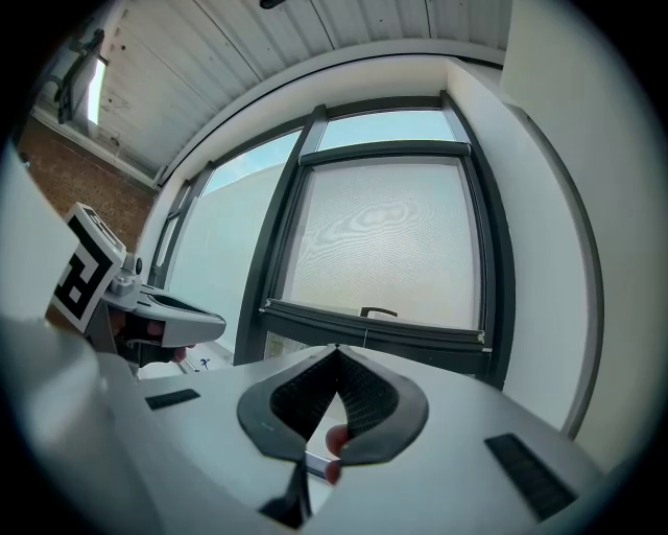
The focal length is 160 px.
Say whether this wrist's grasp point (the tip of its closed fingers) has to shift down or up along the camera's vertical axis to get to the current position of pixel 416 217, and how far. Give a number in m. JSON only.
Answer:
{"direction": "up", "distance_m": 0.259}

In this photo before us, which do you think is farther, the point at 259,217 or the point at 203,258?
the point at 203,258

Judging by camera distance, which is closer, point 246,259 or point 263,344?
point 263,344

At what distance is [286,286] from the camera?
0.688 metres

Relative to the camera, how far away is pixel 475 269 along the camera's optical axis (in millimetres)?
452

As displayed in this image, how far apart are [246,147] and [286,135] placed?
1.705 feet

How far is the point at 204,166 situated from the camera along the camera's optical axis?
1.405 metres

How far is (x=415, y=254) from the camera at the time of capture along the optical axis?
551 millimetres

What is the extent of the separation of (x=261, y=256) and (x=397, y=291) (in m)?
0.561

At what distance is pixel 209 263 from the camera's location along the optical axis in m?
0.948

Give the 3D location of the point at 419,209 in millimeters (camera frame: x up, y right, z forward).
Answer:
(246, 338, 587)

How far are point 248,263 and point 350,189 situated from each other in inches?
25.58

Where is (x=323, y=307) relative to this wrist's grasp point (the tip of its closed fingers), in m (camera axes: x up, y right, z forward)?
(-0.101, -0.050, 0.503)

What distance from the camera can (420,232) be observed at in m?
0.564

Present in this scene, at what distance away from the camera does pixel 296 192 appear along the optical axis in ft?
2.372

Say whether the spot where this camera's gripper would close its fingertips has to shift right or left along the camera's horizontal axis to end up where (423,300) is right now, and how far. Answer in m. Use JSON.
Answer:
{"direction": "right", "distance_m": 0.306}

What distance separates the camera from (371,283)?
577mm

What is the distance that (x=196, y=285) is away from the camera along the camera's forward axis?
0.962 meters

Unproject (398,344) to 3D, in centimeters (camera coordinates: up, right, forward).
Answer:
(-22.8, 18.4, 43.3)

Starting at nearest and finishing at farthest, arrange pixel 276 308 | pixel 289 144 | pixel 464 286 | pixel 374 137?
pixel 464 286 → pixel 276 308 → pixel 374 137 → pixel 289 144

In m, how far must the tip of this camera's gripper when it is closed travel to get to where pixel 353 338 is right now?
0.415

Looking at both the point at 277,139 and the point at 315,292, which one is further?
the point at 277,139

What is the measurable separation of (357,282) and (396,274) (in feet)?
0.483

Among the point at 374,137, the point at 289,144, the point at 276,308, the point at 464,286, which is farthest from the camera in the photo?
the point at 289,144

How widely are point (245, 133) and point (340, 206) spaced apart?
1462 mm

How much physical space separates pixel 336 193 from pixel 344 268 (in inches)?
15.15

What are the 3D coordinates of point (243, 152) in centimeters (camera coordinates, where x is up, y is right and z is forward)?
(121.3, -97.3, 127.0)
